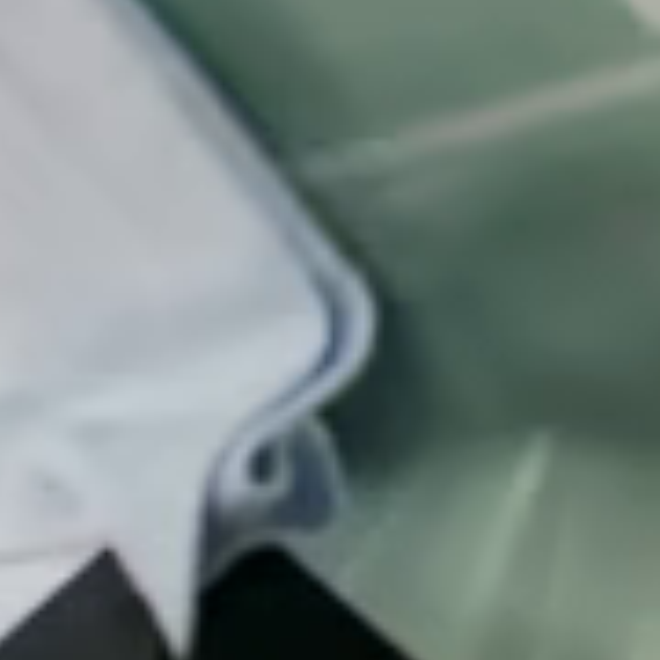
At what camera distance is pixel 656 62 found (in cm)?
12.9

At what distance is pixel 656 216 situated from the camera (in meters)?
0.138

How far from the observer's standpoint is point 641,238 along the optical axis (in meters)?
0.141

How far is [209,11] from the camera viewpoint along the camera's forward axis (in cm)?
14.7

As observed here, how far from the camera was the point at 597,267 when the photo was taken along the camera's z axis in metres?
0.145

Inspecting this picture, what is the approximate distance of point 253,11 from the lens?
0.473 ft
